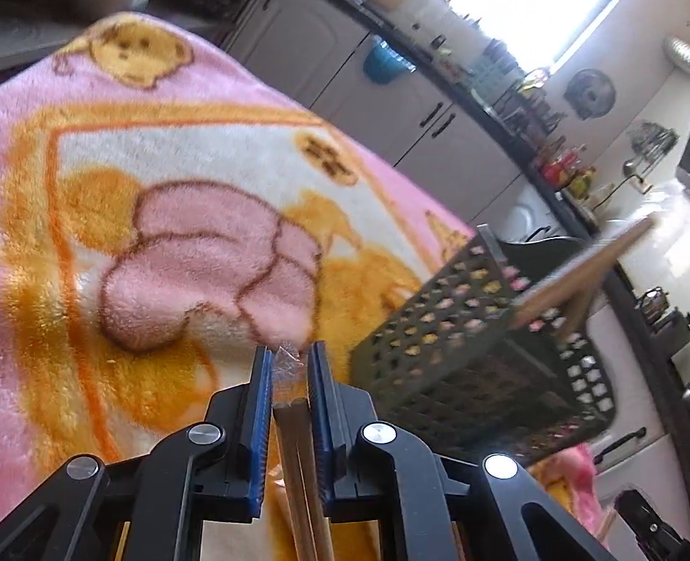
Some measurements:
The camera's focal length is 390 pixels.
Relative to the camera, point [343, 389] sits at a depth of 10.0 cm.
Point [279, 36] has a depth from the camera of 126.0 cm.
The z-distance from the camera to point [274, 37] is 126.4 cm.
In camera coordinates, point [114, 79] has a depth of 27.2 cm.
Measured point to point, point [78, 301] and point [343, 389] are 12.9 cm apart.
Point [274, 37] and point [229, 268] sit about 138.3 cm from each other.
